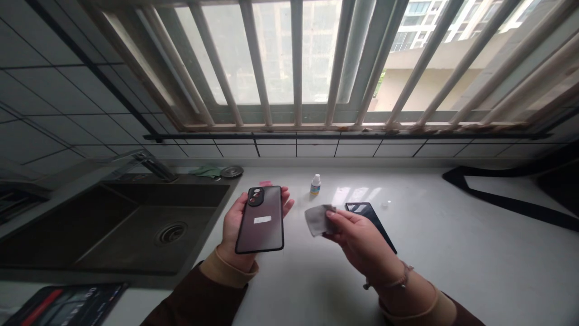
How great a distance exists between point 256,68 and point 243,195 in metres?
0.421

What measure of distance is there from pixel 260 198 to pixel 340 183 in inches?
12.58

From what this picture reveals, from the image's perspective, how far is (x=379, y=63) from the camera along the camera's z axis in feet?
1.150

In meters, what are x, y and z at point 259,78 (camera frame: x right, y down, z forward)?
(-0.093, -0.304, 0.389)

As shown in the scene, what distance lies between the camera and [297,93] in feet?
1.333

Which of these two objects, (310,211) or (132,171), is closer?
(310,211)

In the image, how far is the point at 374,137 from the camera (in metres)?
0.501

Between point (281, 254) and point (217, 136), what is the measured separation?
515mm

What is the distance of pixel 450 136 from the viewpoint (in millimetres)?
487

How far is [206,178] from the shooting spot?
56.0 centimetres

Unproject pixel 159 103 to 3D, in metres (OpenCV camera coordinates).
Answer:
(-0.400, -0.239, 0.431)

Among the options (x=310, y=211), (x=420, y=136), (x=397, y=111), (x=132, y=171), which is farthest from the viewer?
(x=132, y=171)

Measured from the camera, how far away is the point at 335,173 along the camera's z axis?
1.829 feet

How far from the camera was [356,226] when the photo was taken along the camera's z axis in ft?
0.818

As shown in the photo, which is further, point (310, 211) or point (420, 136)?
point (420, 136)

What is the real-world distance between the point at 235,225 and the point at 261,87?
0.454 meters

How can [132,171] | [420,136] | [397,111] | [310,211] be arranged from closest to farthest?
[310,211] < [397,111] < [420,136] < [132,171]

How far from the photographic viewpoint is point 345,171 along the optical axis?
0.559 metres

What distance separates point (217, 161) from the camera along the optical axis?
0.607 m

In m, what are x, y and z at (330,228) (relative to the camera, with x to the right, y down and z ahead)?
(0.070, 0.165, 0.277)

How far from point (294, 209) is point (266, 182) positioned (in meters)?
0.160

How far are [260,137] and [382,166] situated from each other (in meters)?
0.491

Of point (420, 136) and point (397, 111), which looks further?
point (420, 136)
